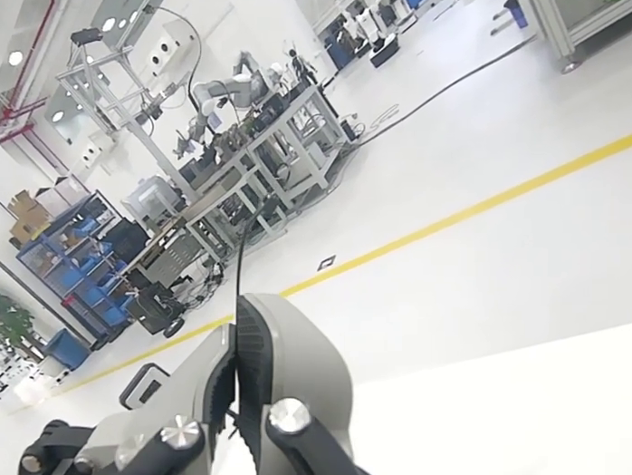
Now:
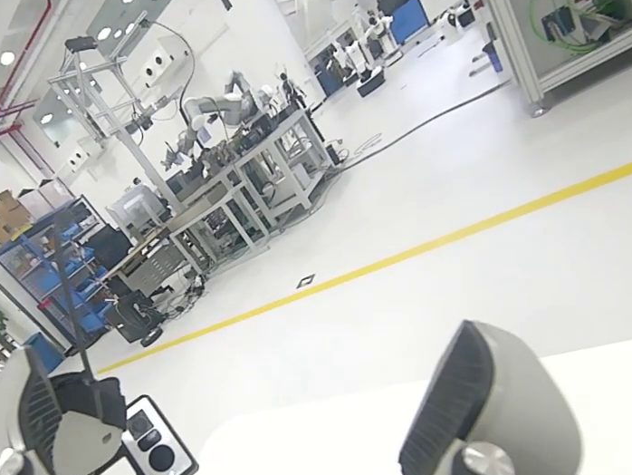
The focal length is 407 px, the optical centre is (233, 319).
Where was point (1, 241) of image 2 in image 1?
[22, 241]
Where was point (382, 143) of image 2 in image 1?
[399, 114]
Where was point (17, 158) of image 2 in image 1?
[32, 158]
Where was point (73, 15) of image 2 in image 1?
[77, 8]
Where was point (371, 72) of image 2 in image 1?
[384, 40]
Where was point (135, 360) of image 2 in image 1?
[159, 351]
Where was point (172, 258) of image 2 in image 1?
[189, 248]
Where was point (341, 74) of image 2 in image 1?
[353, 45]
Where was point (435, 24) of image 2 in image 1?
out of view
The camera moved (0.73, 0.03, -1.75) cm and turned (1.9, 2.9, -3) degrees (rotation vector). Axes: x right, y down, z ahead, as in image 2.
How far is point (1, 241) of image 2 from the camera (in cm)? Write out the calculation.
Same point in image 1: (22, 241)
Lens distortion: small
With the camera's turn undone = (22, 241) rotated by (-1.9, -2.9, 3) degrees = (1, 241)
Disparity in x = 1 − 1 = 0 px, too small to triangulate
Depth ≈ 461.4 cm
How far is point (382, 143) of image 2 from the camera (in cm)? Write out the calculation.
Same point in image 1: (399, 114)
Lens distortion: small
With the camera's turn undone = (399, 114) rotated by (-1.9, -2.9, 3) degrees = (383, 142)
Disparity in x = 383 − 382 = 1 px, too small to triangulate
Depth ≈ 417.8 cm
